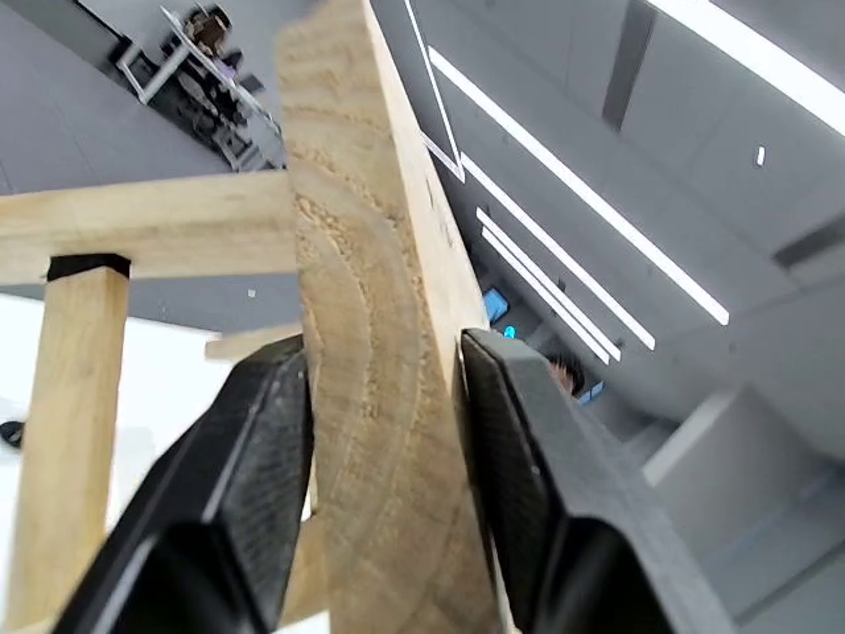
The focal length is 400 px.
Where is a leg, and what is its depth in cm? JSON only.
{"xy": [67, 436], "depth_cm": 12.5}
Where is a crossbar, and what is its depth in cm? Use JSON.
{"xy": [147, 223], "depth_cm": 13.0}
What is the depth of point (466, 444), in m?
0.072
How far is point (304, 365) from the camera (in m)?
0.078
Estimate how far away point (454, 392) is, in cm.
7.5
